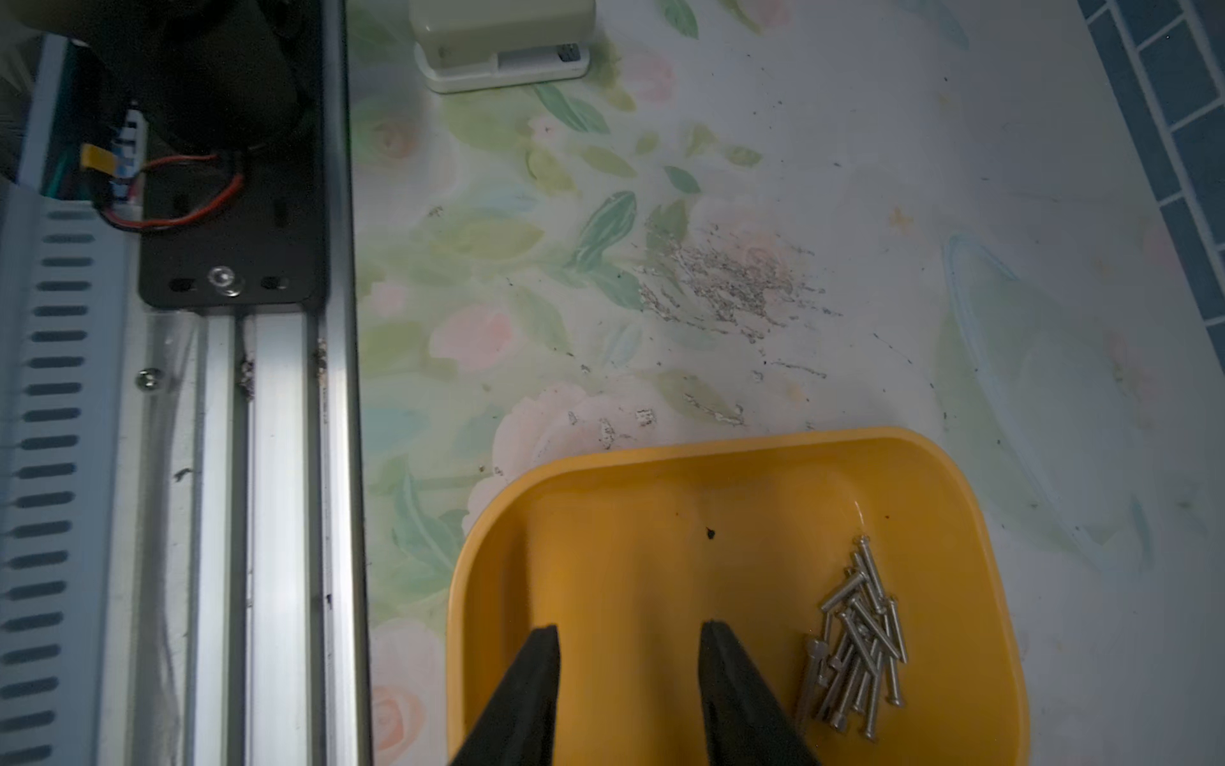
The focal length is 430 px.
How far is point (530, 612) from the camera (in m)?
0.212
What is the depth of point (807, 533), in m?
0.257
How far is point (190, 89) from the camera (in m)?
0.183
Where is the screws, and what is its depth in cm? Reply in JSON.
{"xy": [854, 648], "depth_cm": 24.7}
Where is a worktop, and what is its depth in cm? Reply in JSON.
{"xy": [861, 165], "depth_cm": 33.9}
